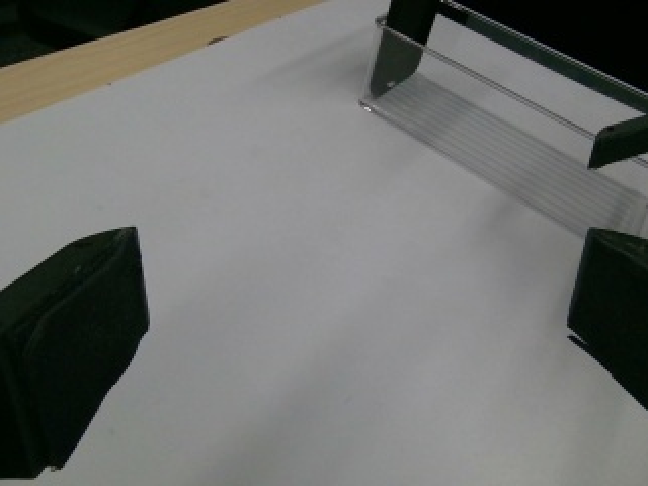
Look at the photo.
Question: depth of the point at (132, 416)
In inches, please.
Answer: The camera is 8.0 inches from the point at (132, 416).

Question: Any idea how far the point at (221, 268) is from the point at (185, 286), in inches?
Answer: 0.9 inches or so.

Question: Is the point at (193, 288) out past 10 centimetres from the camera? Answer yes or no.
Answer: yes

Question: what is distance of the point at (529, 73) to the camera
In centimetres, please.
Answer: Roughly 48.1 centimetres.

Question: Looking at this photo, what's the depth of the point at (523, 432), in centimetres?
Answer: About 22.8 centimetres from the camera.

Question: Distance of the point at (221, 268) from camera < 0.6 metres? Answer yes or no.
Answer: yes

